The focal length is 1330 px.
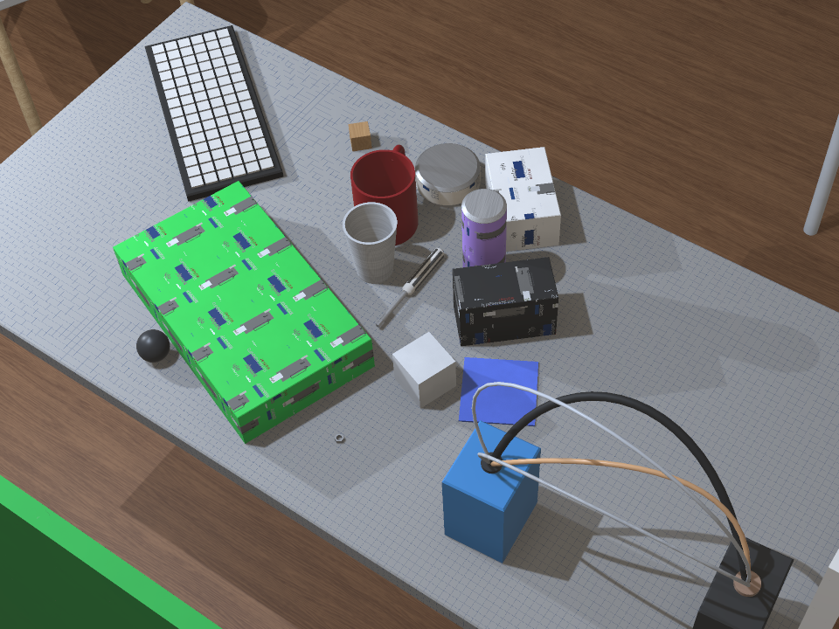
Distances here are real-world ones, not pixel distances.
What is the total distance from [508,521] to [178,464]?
3.908ft

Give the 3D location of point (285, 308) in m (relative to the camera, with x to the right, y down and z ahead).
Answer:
(-0.158, -0.007, 1.568)

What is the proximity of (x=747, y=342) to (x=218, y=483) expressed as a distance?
115.0 centimetres

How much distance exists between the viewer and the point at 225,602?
2.271 metres

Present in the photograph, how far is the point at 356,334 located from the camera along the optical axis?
154.2cm

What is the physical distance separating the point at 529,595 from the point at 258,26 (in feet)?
6.636

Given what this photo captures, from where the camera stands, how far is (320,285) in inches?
62.44

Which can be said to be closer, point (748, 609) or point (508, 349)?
point (748, 609)

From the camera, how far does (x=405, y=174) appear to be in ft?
5.505

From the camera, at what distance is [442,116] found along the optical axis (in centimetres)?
291.8

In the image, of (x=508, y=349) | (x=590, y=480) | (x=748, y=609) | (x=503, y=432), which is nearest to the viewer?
(x=748, y=609)

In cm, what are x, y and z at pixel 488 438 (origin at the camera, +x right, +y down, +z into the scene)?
(7.1, 12.8, 137.9)

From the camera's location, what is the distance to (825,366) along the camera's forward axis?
61.42 inches

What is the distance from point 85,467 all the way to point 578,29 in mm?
1496

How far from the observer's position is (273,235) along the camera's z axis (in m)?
1.634

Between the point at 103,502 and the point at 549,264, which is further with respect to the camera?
the point at 103,502

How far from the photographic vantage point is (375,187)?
5.611ft
